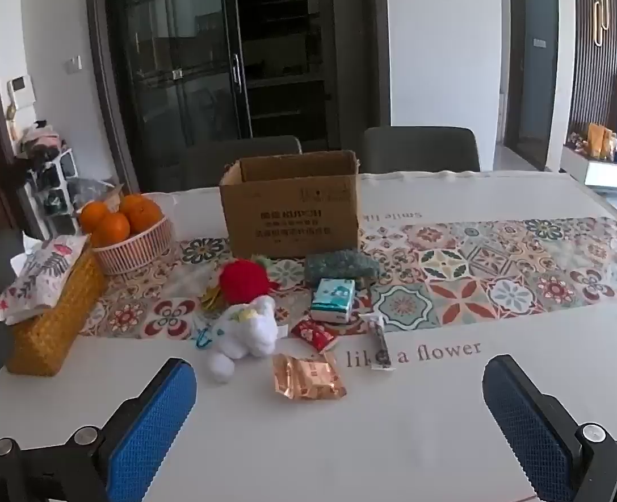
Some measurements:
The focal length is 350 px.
less depth (the point at <316, 89> vs the point at <502, 213>) = point at <502, 213>
the point at <512, 98>/the point at <354, 351> farther from lens = point at <512, 98>
deeper object, the point at <198, 208> vs the point at <518, 272> = point at <198, 208>
the point at <496, 46> camera distance (mm) = 1365
